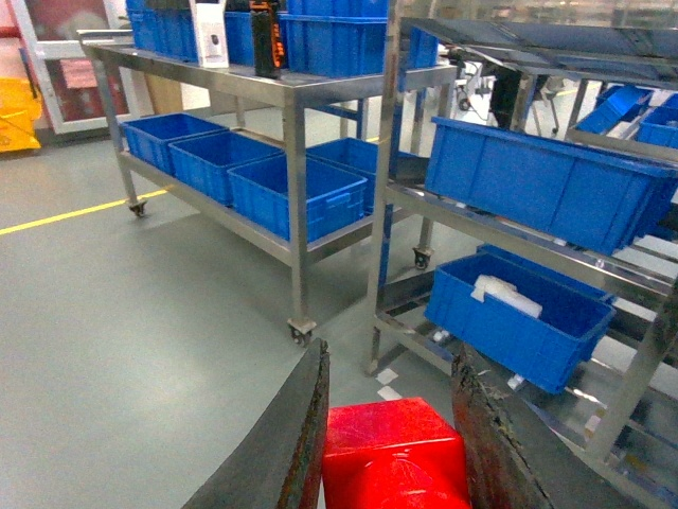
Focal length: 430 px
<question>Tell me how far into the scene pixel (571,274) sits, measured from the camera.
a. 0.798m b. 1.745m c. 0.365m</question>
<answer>a</answer>
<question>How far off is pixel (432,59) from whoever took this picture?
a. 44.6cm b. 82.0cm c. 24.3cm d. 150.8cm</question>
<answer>d</answer>
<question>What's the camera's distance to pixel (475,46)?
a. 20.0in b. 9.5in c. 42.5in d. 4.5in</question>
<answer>c</answer>
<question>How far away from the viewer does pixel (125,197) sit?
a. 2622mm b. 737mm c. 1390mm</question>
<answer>a</answer>
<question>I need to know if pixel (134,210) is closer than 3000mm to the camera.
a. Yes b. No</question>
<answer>a</answer>
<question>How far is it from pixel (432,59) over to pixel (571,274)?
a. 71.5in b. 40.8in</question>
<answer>b</answer>
